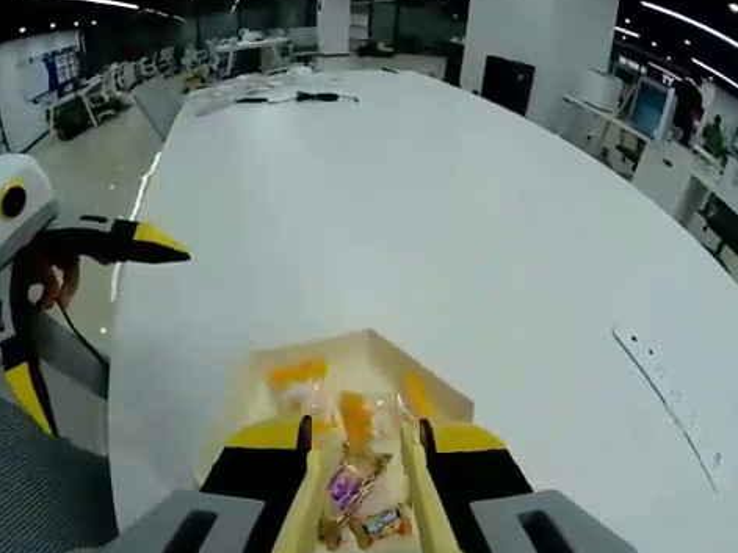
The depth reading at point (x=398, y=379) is 27.9 centimetres.
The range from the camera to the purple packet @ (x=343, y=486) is 20.1 centimetres.
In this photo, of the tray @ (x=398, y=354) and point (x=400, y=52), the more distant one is point (x=400, y=52).
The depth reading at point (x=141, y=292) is 34.7 centimetres.
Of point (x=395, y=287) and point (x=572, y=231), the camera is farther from point (x=572, y=231).
